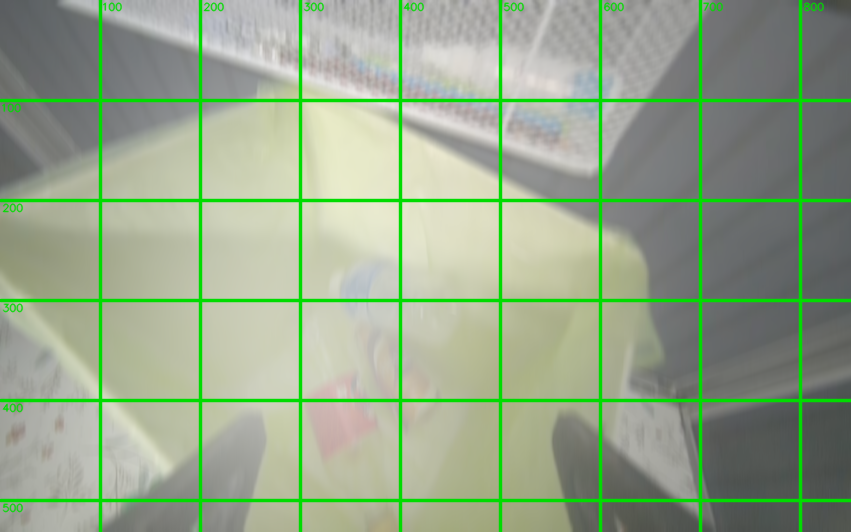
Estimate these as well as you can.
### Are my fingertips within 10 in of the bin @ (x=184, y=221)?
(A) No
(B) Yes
(B)

